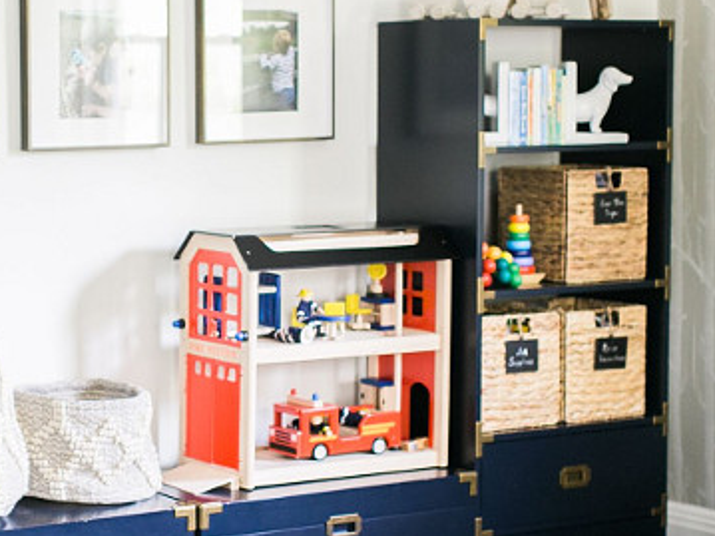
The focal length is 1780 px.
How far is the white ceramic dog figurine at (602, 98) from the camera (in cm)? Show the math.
Endpoints: (616, 67), (578, 127)
Physical size ≈ 17.5 cm
Size in pixels = √((616 − 578)² + (127 − 67)²) = 71 px
Depth = focal length × physical size ÷ size in pixels = 1780 × 17.5 ÷ 71 = 438.7 cm
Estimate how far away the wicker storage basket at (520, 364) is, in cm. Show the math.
Endpoints: (521, 311), (520, 431)
Physical size ≈ 28.5 cm
Size in pixels = √((521 − 520)² + (431 − 311)²) = 120 px
Depth = focal length × physical size ÷ size in pixels = 1780 × 28.5 ÷ 120 = 422.8 cm
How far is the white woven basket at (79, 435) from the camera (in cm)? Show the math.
Endpoints: (23, 442), (155, 442)
Physical size ≈ 28.2 cm
Size in pixels = 155 − 23 = 132 px
Depth = focal length × physical size ÷ size in pixels = 1780 × 28.2 ÷ 132 = 380.3 cm
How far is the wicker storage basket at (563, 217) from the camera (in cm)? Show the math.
Endpoints: (497, 216), (649, 216)
Physical size ≈ 37.1 cm
Size in pixels = 649 − 497 = 152 px
Depth = focal length × physical size ÷ size in pixels = 1780 × 37.1 ÷ 152 = 434.5 cm
